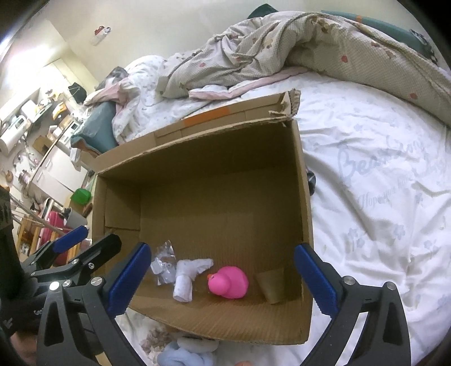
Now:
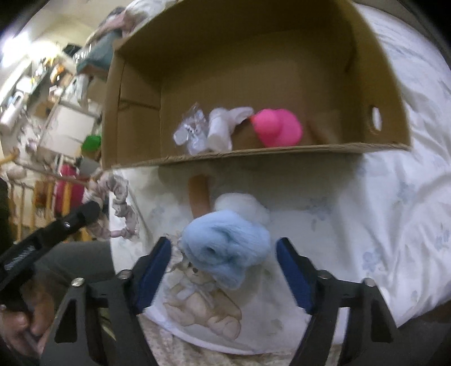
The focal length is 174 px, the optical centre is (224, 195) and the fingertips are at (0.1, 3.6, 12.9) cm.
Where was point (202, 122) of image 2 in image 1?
[173, 259]
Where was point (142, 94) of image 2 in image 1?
[124, 218]
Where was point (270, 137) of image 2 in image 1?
[220, 294]
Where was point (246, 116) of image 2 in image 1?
[206, 268]
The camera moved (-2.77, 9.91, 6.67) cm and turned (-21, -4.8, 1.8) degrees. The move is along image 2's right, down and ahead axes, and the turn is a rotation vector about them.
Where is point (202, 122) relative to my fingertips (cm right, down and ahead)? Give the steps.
In image 1: (173, 259)
Lens distortion: too large to triangulate
Estimated depth ≈ 21.0 cm
Right of the camera ≈ -2.8 cm
Down from the camera ≈ -9.5 cm
From the fingertips = (right, down, depth) - fingertips = (-2.8, -9.5, 21.0) - (0.1, 3.6, 12.9) = (-2.9, -13.1, 8.1) cm
Between the fingers? no
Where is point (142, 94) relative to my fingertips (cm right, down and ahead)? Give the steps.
In image 1: (124, 218)
Lens distortion: too large to triangulate
Estimated depth ≈ 21.0 cm
Right of the camera ≈ -12.4 cm
Down from the camera ≈ -15.4 cm
From the fingertips = (right, down, depth) - fingertips = (-12.4, -15.4, 21.0) - (0.1, 3.6, 12.9) = (-12.5, -19.0, 8.1) cm
Between the fingers? no
